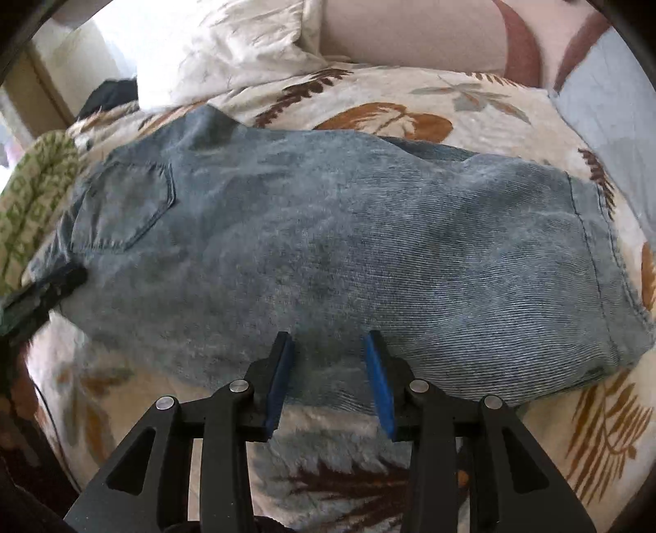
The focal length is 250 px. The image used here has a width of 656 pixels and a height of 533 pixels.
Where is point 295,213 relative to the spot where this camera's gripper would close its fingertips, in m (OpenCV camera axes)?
(-0.020, -0.073, 0.022)

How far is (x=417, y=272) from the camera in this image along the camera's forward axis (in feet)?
0.407

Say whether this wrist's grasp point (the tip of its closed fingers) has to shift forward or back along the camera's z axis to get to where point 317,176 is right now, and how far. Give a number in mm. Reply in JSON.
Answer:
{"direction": "forward", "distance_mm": 34}

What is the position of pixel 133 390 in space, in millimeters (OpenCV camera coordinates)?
(-130, 80, 120)

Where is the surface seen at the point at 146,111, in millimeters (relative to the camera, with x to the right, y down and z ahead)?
(-397, -358, 364)

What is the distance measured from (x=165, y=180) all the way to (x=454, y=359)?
25.7 cm

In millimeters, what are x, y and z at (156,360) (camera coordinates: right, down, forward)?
(-106, 55, 126)

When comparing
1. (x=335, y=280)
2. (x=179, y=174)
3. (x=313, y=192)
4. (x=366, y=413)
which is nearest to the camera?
(x=366, y=413)

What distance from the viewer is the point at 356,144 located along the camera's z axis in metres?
0.172

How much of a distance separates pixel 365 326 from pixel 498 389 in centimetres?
7.6

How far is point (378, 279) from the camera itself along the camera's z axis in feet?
0.413

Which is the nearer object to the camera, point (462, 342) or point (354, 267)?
point (462, 342)

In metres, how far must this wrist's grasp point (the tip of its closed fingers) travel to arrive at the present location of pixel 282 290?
0.036

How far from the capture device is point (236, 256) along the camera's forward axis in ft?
0.474

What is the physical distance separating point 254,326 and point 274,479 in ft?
0.268

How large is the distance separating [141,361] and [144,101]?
54.4 cm

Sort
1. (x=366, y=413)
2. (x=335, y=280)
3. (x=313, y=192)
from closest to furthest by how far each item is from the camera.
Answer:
(x=366, y=413) → (x=335, y=280) → (x=313, y=192)

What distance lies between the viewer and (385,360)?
90 millimetres

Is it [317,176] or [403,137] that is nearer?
[317,176]

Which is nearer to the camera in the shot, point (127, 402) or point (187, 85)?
point (127, 402)

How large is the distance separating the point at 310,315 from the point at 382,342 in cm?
3.9

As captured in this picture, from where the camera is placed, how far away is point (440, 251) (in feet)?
0.418

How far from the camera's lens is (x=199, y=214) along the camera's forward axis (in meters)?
0.168

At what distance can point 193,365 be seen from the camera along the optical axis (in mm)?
120

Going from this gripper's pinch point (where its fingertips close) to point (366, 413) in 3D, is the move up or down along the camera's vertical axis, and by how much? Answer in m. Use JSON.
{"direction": "down", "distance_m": 0.027}

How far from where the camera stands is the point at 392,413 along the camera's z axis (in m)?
0.066

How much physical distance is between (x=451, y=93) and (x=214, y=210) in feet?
1.034
